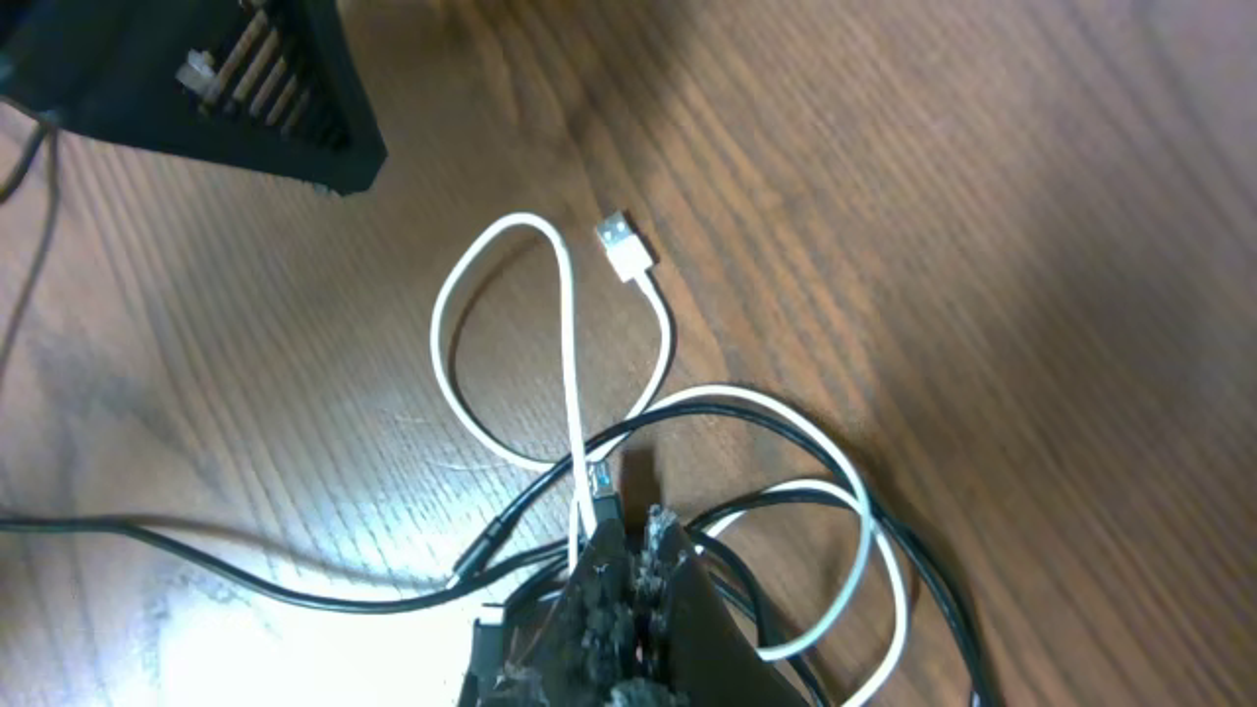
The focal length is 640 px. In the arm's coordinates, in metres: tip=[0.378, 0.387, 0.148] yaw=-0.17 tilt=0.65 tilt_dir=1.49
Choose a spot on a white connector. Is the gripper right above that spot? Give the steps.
White connector: at (631, 258)
Where the gripper would land: (650, 531)
Offset right in the image ≈ -0.007 m
Offset up in the image ≈ 0.103 m
Image right, in the arm's axes = (cos(yaw), sin(yaw)) = (cos(-0.17), sin(-0.17)) = (0.986, -0.169)
Image up, in the arm's axes = (-sin(yaw), cos(yaw)) = (0.169, 0.986)
Move = offset right · image right + offset up · image up = -0.007 · (0.986, -0.169) + 0.103 · (0.169, 0.986) = (0.011, 0.103) m
New position = tip + move = (0.378, 0.387) + (0.011, 0.103) = (0.389, 0.490) m
Length of the move = √(0.011² + 0.103²) = 0.104 m
Lined up (within 0.02 m)? 0.104 ≥ 0.02, so no
